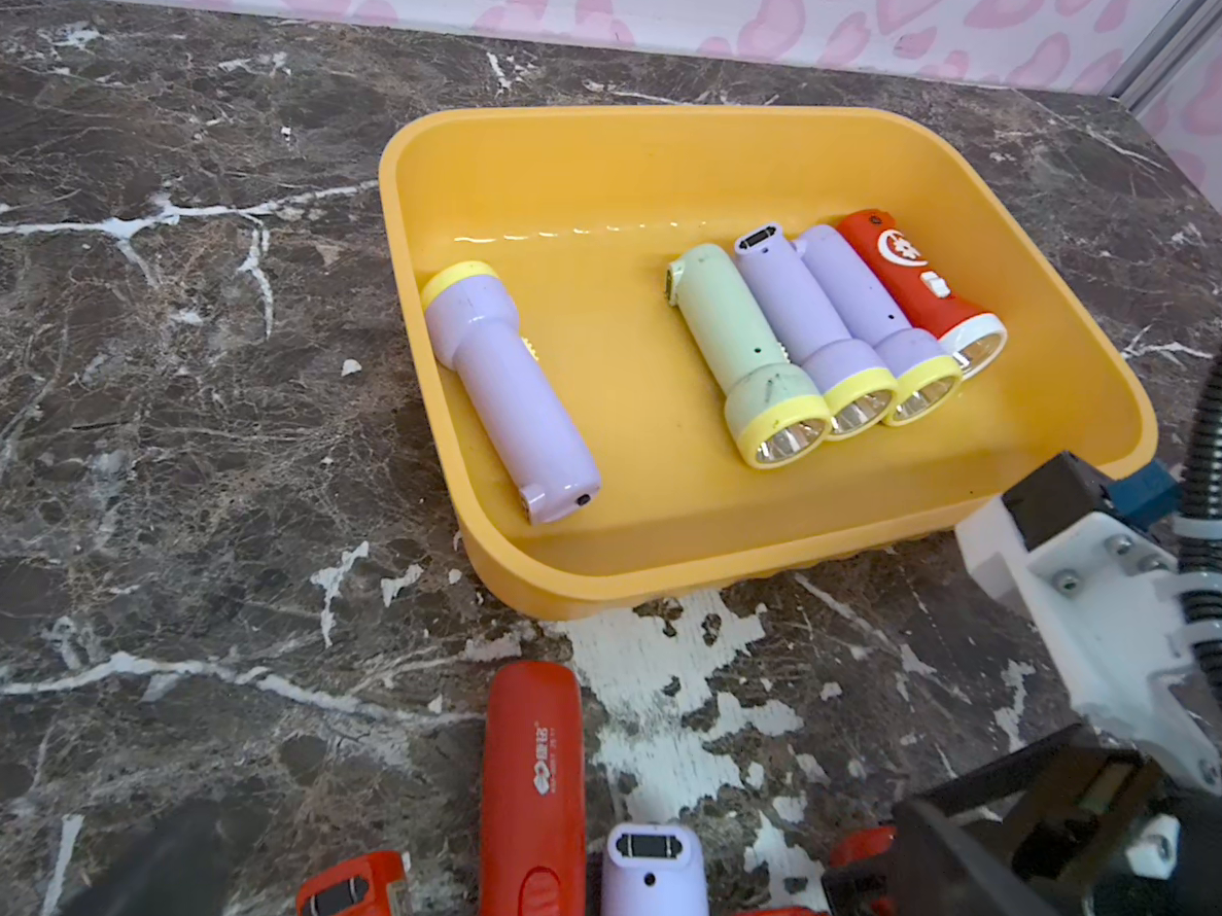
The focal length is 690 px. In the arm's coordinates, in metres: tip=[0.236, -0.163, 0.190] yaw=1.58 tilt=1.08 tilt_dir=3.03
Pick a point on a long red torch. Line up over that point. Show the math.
Long red torch: pixel (527, 899)
Where the gripper would land: (441, 901)
Offset right in the image ≈ 0.023 m
Offset up in the image ≈ -0.001 m
Image right, in the arm's axes = (cos(yaw), sin(yaw)) = (cos(1.58), sin(1.58)) = (-0.009, 1.000)
Image up, in the arm's axes = (-sin(yaw), cos(yaw)) = (-1.000, -0.009)
Move = offset right × image right + offset up × image up = 0.023 × (-0.009, 1.000) + (-0.001) × (-1.000, -0.009) = (0.001, 0.023) m
Goal = tip + move = (0.236, -0.163) + (0.001, 0.023) = (0.237, -0.140) m
Distance to move = √(0.001² + 0.023²) = 0.023 m
Lined up to begin with (within 0.02 m)? 0.023 ≥ 0.02, so no
